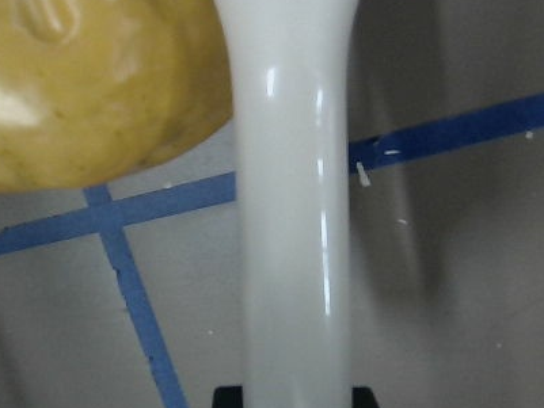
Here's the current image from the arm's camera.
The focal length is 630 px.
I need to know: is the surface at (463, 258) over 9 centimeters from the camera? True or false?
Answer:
True.
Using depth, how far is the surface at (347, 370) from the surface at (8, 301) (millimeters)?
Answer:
approx 161 millimeters
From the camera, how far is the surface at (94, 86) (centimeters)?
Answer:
The depth is 13.2 centimeters.
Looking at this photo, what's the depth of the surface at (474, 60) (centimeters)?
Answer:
Approximately 18.2 centimeters.
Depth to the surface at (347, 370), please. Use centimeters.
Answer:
Maybe 13.3 centimeters.
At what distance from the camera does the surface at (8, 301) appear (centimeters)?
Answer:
Roughly 24.2 centimeters.
